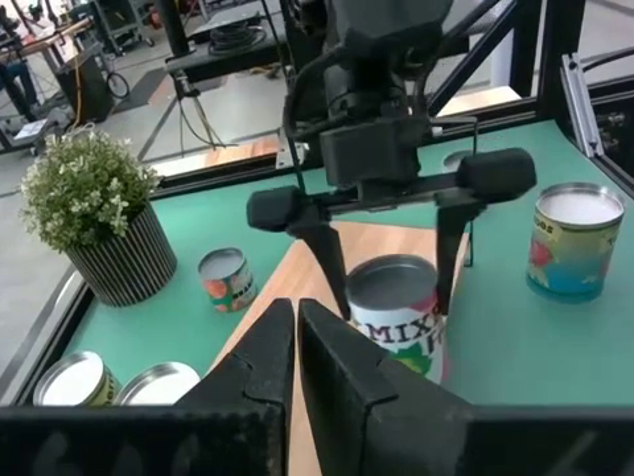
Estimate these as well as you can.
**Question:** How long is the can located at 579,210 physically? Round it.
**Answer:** 0.11 m

